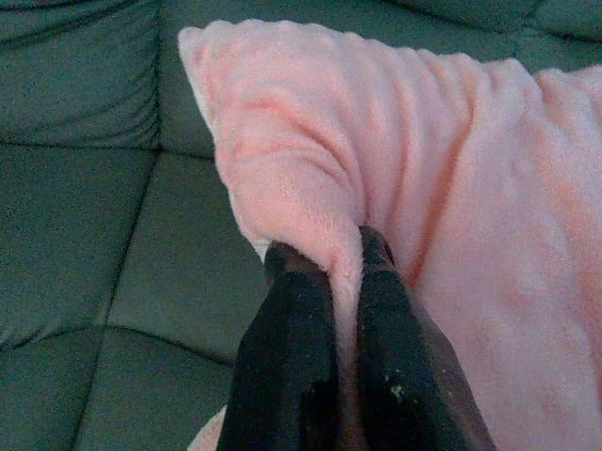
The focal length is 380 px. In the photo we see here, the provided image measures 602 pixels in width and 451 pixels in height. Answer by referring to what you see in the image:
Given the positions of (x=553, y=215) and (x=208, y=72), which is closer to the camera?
(x=553, y=215)

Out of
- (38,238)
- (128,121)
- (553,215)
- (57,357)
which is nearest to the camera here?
(553,215)

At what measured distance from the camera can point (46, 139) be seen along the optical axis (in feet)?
1.579

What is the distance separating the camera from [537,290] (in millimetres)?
98

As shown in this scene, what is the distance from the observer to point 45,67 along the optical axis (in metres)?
0.444

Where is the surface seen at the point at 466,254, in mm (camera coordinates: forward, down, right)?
(102, 7, 42)

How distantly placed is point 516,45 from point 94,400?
64.7 centimetres

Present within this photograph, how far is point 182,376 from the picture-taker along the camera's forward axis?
34.7 cm

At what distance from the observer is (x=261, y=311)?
0.067 meters

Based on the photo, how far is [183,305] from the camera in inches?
15.23

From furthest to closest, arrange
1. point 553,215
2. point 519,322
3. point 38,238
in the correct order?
1. point 38,238
2. point 553,215
3. point 519,322

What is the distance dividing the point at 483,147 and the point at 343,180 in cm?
5.3

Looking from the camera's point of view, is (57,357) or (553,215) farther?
(57,357)

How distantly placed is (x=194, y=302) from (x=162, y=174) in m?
0.197

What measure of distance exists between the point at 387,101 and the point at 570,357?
0.275 ft

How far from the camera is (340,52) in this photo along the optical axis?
0.118 m

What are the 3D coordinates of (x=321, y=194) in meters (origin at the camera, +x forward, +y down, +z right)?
(0.081, -0.007, 0.003)

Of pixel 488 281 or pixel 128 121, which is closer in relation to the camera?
pixel 488 281

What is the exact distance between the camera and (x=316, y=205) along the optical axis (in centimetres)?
7.8

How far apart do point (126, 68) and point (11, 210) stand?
214mm

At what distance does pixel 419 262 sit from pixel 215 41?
0.102 meters

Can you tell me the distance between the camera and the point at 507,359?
8.6cm

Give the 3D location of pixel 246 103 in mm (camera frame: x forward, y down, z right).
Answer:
(116, -38, -18)
